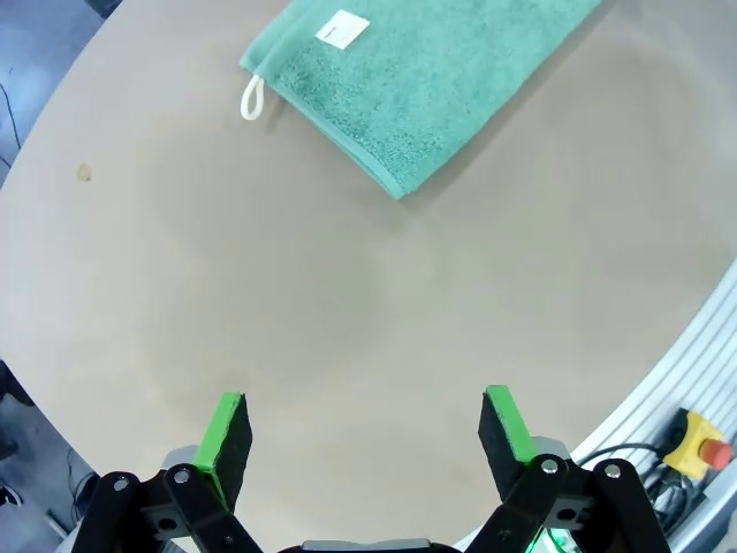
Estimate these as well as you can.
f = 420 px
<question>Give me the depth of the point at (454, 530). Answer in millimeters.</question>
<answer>344mm</answer>
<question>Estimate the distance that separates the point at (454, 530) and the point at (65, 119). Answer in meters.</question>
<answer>0.540m</answer>
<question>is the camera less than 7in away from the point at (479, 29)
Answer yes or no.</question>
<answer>No</answer>
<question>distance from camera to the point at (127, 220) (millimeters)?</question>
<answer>314mm</answer>
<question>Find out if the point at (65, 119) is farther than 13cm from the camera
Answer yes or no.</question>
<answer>Yes</answer>
